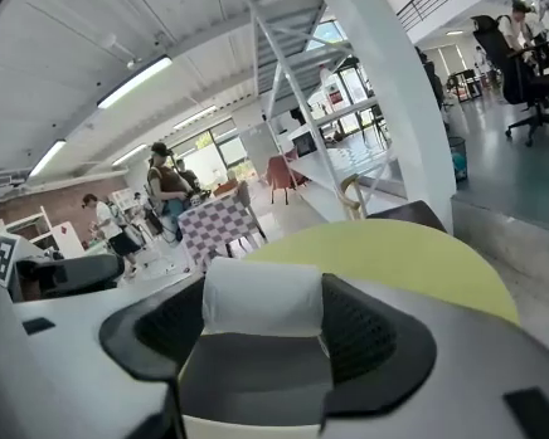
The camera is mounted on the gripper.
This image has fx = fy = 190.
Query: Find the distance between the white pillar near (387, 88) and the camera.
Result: The white pillar near (387, 88) appears at a camera distance of 31.5 in.
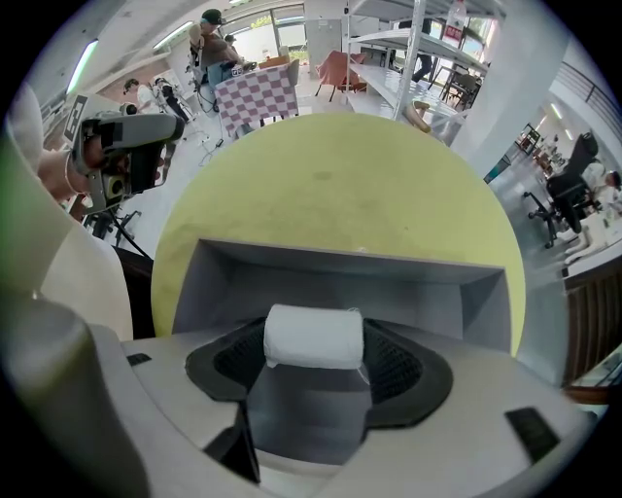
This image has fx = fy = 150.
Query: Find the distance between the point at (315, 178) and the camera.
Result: The point at (315, 178) appears at a camera distance of 7.3 in.
